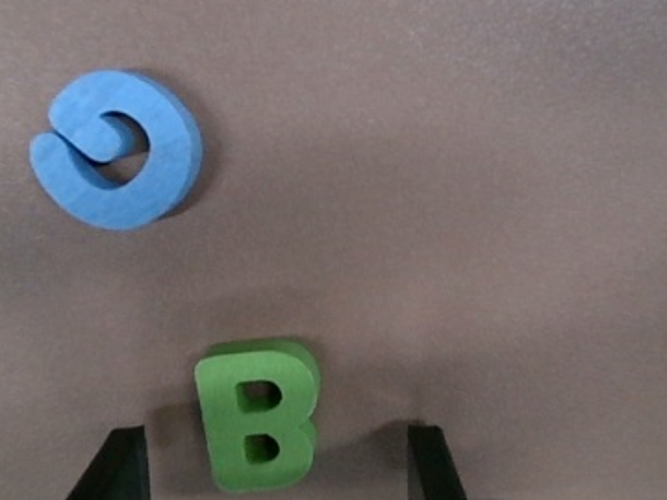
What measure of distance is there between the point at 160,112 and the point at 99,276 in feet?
0.133

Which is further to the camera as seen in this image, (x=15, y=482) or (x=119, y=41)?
(x=15, y=482)

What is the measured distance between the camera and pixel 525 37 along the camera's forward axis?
140 mm

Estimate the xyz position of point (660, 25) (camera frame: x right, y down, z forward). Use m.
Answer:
(0.064, -0.044, 0.139)

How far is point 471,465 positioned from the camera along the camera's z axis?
16.2 cm

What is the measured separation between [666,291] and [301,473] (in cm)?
8.6

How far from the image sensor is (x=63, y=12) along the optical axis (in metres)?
0.142

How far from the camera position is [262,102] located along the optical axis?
0.145 m

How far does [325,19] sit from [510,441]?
0.324ft

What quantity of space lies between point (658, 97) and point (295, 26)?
0.243 feet

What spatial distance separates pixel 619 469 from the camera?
16.1 cm

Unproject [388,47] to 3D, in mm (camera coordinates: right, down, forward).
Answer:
(11, -41, 141)

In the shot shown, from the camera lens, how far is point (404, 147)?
146mm

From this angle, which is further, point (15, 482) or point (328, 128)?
point (15, 482)

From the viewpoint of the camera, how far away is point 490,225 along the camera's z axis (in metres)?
0.149

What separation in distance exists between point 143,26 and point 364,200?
0.057 meters

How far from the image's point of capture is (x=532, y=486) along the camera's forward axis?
0.535ft

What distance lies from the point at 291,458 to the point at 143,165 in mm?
69

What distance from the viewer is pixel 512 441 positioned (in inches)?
6.33

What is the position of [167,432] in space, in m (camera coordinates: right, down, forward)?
(-0.037, 0.041, 0.163)
